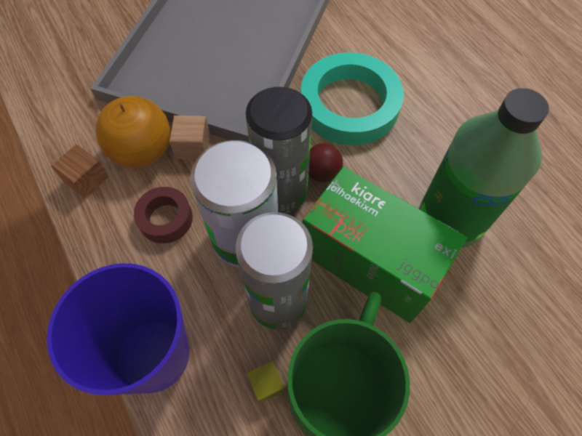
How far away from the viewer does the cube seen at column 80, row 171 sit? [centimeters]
47.6 cm
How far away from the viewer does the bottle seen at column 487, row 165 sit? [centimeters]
36.4 cm
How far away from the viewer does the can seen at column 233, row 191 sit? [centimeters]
36.4 cm
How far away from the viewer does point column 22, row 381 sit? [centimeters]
101.0 cm
